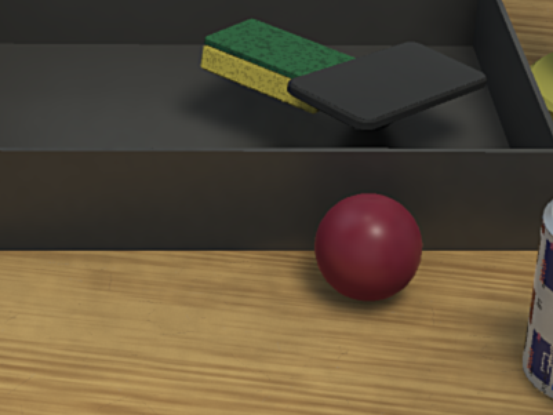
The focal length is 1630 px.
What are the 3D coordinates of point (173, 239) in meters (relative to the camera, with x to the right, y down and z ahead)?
(-0.067, 0.021, 1.058)

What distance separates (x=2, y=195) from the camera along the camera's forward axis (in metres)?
1.033

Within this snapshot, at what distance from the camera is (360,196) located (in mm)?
1005

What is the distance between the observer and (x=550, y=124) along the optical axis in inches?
42.16

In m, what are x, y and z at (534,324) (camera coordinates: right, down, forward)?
(0.147, 0.067, 0.937)

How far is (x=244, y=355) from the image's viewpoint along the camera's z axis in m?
0.972

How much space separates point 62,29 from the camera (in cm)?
129.9

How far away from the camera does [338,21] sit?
1310mm

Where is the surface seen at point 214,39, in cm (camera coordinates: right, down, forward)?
(-4.4, -12.0, 115.7)

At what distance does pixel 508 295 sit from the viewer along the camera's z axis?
1035 mm

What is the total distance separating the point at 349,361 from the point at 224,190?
5.75 inches

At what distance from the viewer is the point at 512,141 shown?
1.181m

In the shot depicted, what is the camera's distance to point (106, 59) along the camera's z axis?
1.285 meters
